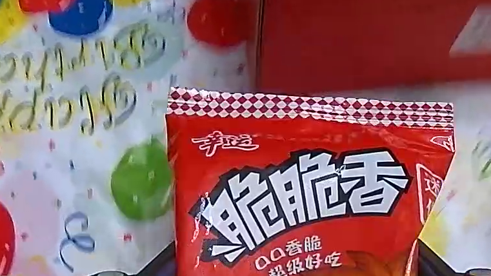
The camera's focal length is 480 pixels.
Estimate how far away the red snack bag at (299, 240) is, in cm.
13.5
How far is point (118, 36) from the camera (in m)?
0.274
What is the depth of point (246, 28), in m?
0.284
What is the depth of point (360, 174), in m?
0.140
